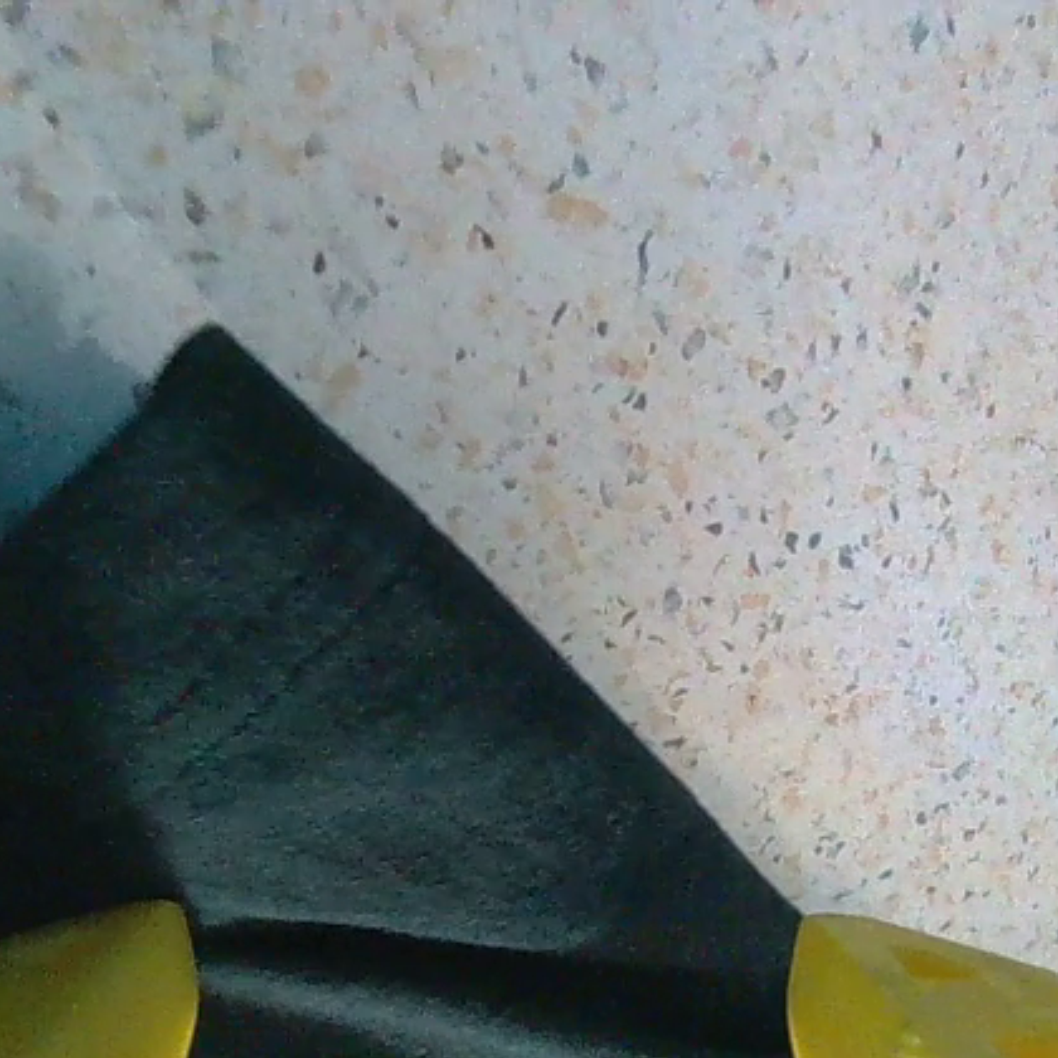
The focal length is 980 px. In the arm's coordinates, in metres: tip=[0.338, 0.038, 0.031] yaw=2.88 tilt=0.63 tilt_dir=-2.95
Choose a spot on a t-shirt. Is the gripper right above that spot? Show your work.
T-shirt: at (351, 756)
Going straight down, the gripper lands at: (398, 882)
Gap right in the image ≈ -0.006 m
Gap up in the image ≈ 0.016 m
Image right, in the arm's axes = (cos(yaw), sin(yaw)) = (cos(2.88), sin(2.88)) = (-0.966, 0.259)
Image up, in the arm's axes = (-sin(yaw), cos(yaw)) = (-0.259, -0.966)
Move = gap right · image right + gap up · image up = -0.006 · (-0.966, 0.259) + 0.016 · (-0.259, -0.966) = (0.002, -0.017) m
New position = tip + move = (0.338, 0.038) + (0.002, -0.017) = (0.340, 0.021) m
Length of the move = √(0.002² + (-0.017)²) = 0.017 m
Lined up (within 0.02 m)? 0.017 < 0.02, so yes
